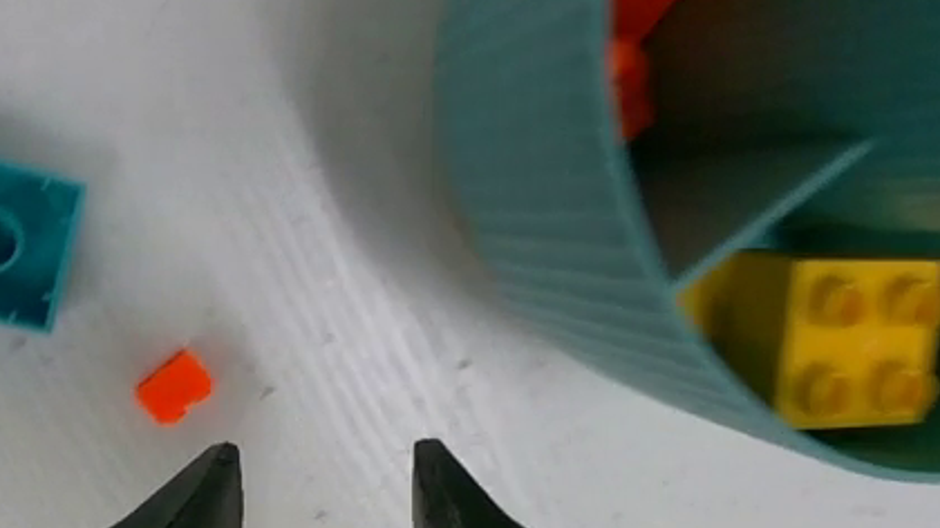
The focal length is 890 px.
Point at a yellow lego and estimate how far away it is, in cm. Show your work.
Position in the image: (833, 341)
Edge pixels: (717, 337), (936, 348)
Apparent size = √((936 − 717)² + (348 − 337)²) = 219 px
True size ≈ 3.9 cm
Distance from the camera = focal length × true size ÷ apparent size = 890 × 3.9 ÷ 219 = 15.8 cm
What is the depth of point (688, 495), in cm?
24.9
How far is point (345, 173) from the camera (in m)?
0.212
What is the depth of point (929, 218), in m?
0.140
